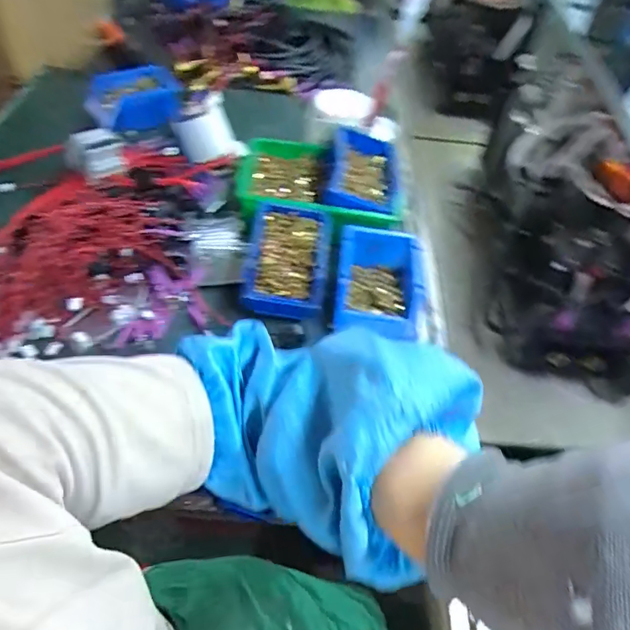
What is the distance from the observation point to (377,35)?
3.968 ft

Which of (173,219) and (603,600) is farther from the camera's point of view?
(173,219)

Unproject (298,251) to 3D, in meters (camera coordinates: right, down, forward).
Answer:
(-0.023, -0.089, 0.678)

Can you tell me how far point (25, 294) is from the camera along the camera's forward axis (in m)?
0.586

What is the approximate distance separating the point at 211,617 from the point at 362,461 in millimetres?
332

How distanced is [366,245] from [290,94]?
622mm

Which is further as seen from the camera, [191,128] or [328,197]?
[191,128]

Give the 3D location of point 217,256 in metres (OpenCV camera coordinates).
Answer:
(-0.142, -0.085, 0.709)

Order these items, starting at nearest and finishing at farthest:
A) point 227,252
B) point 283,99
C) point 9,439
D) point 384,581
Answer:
point 9,439 → point 384,581 → point 227,252 → point 283,99

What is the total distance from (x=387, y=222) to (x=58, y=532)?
0.604 metres

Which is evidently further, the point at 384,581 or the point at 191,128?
the point at 191,128

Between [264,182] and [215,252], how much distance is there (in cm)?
17.2

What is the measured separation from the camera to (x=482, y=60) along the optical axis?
111.3cm

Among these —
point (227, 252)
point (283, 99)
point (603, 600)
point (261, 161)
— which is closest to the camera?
point (603, 600)

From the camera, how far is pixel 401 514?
234 mm

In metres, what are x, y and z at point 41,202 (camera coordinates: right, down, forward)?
(-0.393, -0.162, 0.702)

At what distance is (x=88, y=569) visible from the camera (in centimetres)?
22.3

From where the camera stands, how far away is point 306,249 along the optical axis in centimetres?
68.0

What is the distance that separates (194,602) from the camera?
0.451m

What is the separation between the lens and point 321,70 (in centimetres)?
126.2

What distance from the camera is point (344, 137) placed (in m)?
0.813

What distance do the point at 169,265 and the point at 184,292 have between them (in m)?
0.046

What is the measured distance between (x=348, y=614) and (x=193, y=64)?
1130 mm
